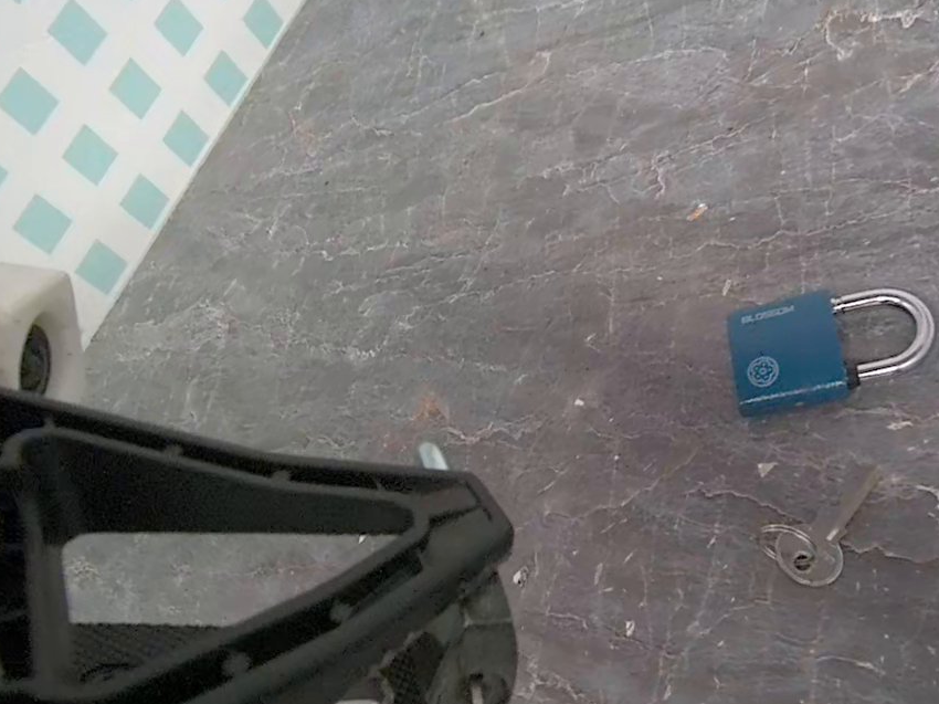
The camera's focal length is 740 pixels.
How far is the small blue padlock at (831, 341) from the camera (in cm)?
24.4
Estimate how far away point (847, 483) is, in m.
0.236
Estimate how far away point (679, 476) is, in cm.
26.4
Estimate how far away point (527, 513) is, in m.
0.287
